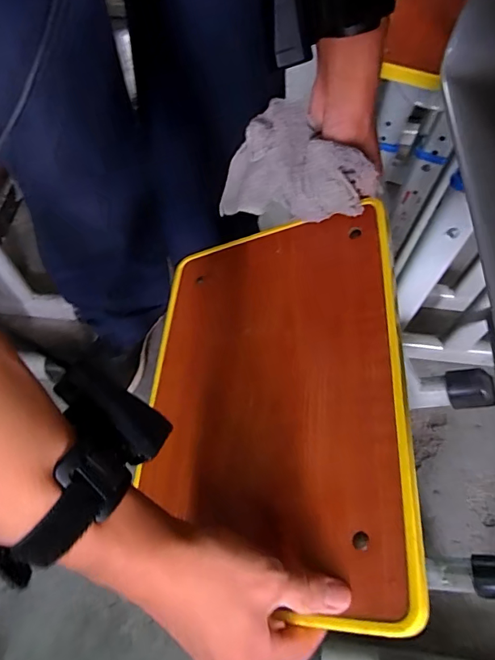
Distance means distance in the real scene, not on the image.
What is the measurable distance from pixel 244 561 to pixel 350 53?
0.370m

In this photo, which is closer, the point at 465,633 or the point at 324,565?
the point at 324,565

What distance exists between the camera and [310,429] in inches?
13.12

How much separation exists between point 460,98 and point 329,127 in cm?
10.9

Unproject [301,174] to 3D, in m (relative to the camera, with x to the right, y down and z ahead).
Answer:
(0.048, -0.138, 0.388)

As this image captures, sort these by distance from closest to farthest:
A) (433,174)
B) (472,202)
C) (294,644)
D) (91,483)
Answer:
1. (91,483)
2. (294,644)
3. (472,202)
4. (433,174)

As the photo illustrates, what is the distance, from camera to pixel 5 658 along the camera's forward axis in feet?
2.097

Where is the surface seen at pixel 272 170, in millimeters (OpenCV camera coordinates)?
(22, -143, 395)

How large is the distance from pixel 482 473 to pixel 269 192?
2.166ft

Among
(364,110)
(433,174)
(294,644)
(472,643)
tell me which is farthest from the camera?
(433,174)

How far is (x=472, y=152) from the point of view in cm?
33.2

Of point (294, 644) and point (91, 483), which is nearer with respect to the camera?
point (91, 483)

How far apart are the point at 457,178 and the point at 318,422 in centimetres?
37.0

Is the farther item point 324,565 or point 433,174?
point 433,174

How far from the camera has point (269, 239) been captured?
45.6cm

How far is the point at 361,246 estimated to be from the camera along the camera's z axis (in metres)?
0.390

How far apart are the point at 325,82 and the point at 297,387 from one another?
25.8cm

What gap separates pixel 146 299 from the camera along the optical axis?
0.772 meters

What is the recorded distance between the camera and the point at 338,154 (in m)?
0.353

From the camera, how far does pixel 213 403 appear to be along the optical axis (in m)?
0.393

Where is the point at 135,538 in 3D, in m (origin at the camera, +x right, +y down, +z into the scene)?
(-0.056, 0.104, 0.220)

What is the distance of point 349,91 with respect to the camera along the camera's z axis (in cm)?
35.7

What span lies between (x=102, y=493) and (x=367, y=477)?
17.4cm
